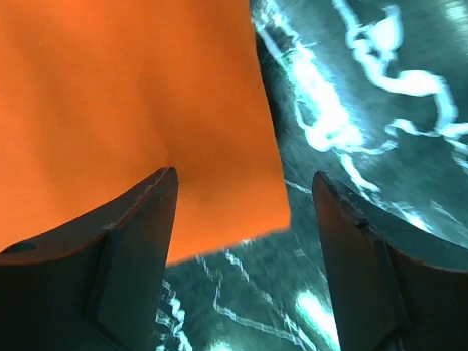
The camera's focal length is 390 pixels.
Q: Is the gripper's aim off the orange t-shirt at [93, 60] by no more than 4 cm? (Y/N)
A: N
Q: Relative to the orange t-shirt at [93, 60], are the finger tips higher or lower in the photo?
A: lower
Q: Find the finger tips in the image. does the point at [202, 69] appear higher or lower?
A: higher
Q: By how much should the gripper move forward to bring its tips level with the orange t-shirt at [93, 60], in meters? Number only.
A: 0.026
